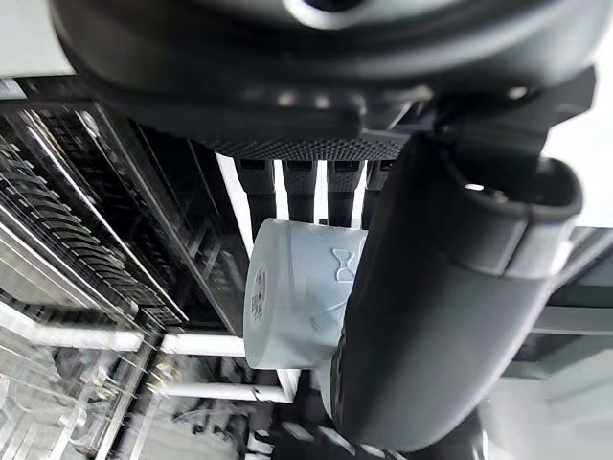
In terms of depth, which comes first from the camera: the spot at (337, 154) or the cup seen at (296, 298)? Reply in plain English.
The spot at (337, 154) is in front.
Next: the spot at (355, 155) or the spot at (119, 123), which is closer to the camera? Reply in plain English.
The spot at (355, 155), I think.
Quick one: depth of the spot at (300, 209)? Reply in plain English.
It's 14.2 cm away.
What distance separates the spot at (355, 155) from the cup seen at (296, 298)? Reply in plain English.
Straight line: 5.4 cm.
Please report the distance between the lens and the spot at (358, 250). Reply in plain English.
Roughly 11.7 cm.
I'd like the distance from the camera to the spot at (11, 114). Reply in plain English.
Its depth is about 26.3 cm.
